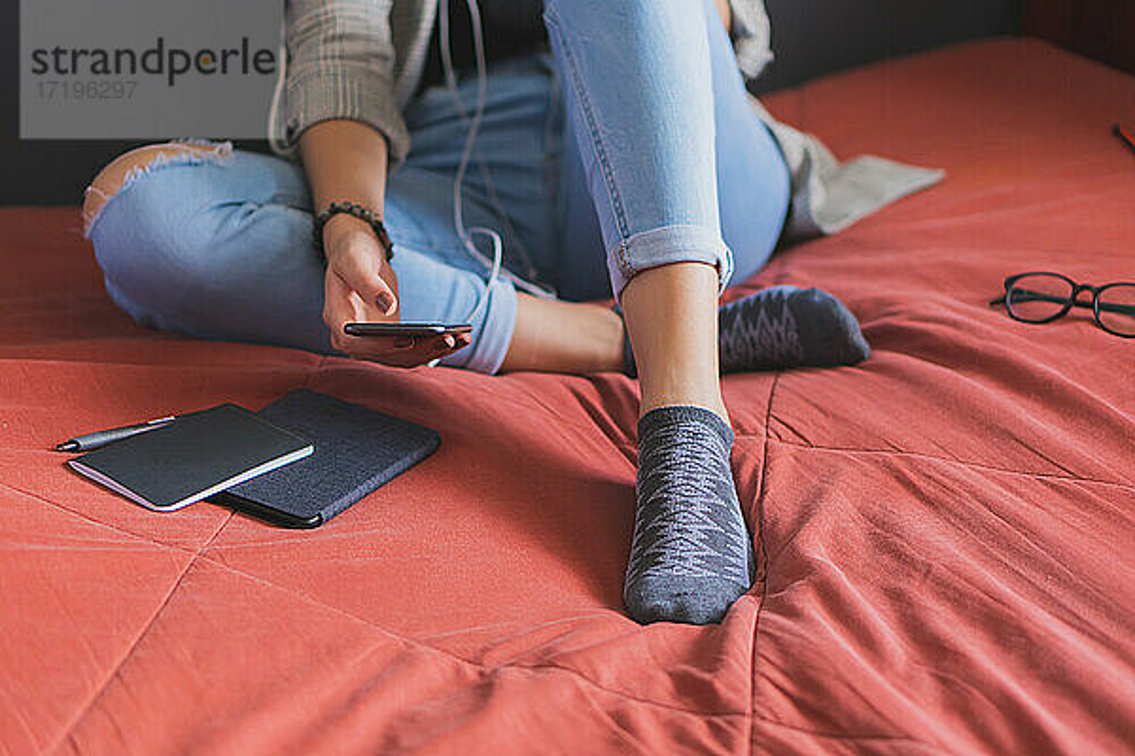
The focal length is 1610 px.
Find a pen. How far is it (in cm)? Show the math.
Pixel: (110, 435)
Opposite edges: (55, 450), (176, 418)
Apparent span = √((176 − 55)² + (450 − 418)²) = 125 px
Real span ≈ 11.5 cm
Distance from the camera = focal length × real span ÷ apparent span = 1610 × 11.5 ÷ 125 = 148.1 cm
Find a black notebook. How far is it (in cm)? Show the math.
Pixel: (192, 458)
Opposite edges: (78, 471), (305, 439)
Apparent span = √((305 − 78)² + (471 − 439)²) = 229 px
Real span ≈ 20.8 cm
Distance from the camera = focal length × real span ÷ apparent span = 1610 × 20.8 ÷ 229 = 146.2 cm
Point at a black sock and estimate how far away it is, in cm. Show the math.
Pixel: (780, 331)
Opposite edges: (623, 343), (857, 327)
Apparent span = √((857 − 623)² + (343 − 327)²) = 235 px
Real span ≈ 25.5 cm
Distance from the camera = focal length × real span ÷ apparent span = 1610 × 25.5 ÷ 235 = 174.7 cm
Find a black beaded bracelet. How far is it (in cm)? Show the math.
Pixel: (356, 214)
Opposite edges: (316, 218), (388, 235)
Apparent span = √((388 − 316)² + (235 − 218)²) = 74 px
Real span ≈ 7.8 cm
Distance from the camera = focal length × real span ÷ apparent span = 1610 × 7.8 ÷ 74 = 169.7 cm
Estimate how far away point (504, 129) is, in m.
2.052
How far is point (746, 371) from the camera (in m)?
1.796
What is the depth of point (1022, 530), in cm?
138.7
